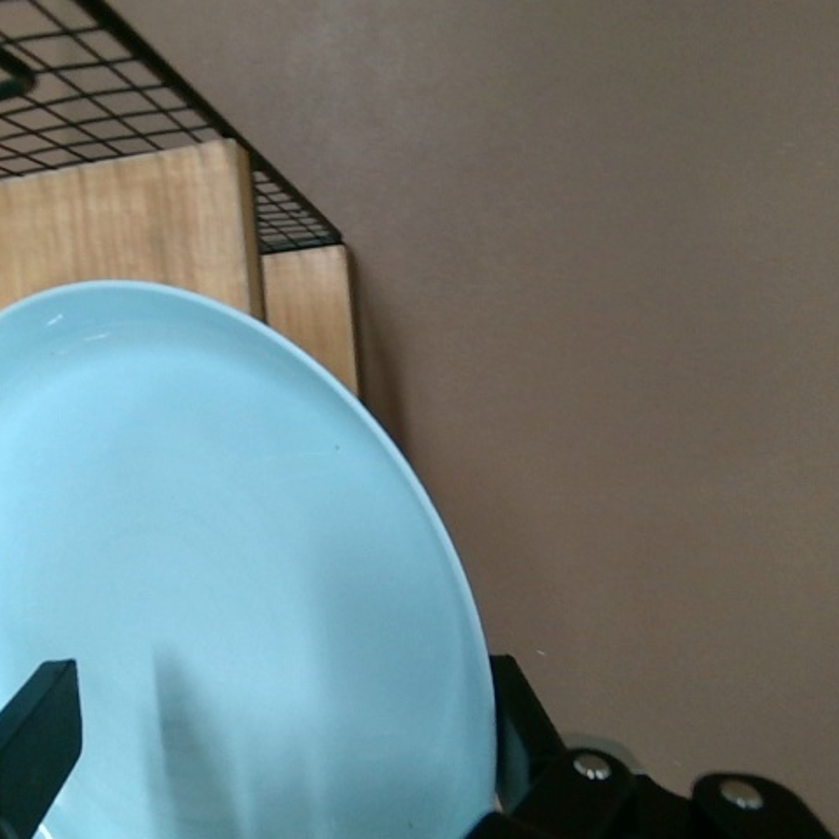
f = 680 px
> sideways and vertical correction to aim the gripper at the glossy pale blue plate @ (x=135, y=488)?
Left by 3.3 centimeters, then up by 4.5 centimeters.
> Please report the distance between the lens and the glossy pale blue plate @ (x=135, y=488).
~15.6 centimeters.
